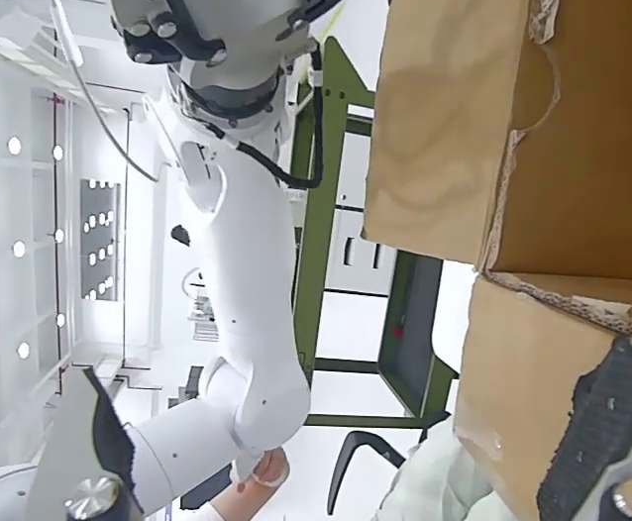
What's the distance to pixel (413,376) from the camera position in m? 1.167 metres
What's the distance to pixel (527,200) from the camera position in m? 0.310 metres
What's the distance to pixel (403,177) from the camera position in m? 0.364 metres
